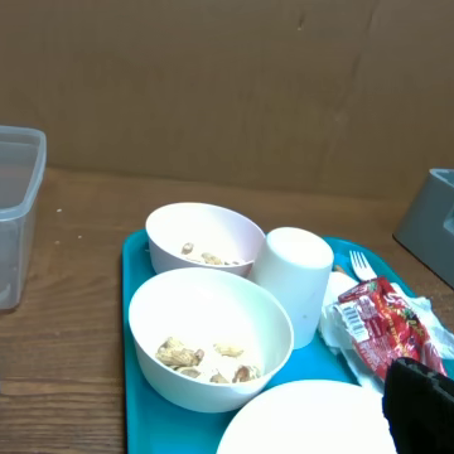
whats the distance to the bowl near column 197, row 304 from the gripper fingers 235mm.
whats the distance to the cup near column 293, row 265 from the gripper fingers 234mm.
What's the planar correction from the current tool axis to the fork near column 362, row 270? 193mm to the right / 175mm down.
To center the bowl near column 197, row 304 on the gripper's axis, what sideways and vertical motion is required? 4mm to the right / 128mm down.
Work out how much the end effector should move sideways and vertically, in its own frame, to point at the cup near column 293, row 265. 78mm to the right / 92mm down.
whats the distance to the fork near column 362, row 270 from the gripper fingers 416mm.
